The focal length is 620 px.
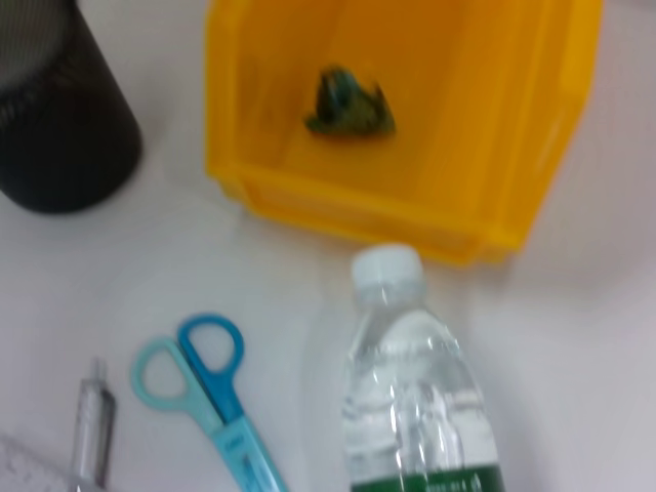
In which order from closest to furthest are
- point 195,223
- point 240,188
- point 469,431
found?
1. point 469,431
2. point 240,188
3. point 195,223

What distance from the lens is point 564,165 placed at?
32.6 centimetres

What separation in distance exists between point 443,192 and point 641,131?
0.375ft

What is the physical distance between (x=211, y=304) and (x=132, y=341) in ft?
0.13

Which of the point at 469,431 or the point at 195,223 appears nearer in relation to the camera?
the point at 469,431

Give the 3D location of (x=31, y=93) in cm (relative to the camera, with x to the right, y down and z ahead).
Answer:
(-11.6, -5.9, 24.0)

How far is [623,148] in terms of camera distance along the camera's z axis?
0.33m

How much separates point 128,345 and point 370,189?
13.9cm

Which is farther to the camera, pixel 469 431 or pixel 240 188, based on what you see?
pixel 240 188

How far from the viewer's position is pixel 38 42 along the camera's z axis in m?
0.27

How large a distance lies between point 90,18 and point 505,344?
30.3cm

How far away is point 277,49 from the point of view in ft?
0.91

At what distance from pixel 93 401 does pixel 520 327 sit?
193 millimetres

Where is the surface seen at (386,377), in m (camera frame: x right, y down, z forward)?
(0.019, 0.047, 0.224)

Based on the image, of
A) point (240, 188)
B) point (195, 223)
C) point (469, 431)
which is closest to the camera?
point (469, 431)

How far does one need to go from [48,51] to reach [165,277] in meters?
0.11

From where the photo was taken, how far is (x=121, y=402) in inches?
10.84

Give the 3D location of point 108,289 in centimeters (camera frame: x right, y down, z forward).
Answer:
(-10.8, 2.0, 29.9)

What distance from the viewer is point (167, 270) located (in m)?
0.30

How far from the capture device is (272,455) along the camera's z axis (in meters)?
0.27

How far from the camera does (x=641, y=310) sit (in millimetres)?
292

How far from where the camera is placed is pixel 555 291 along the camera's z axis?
0.971 feet
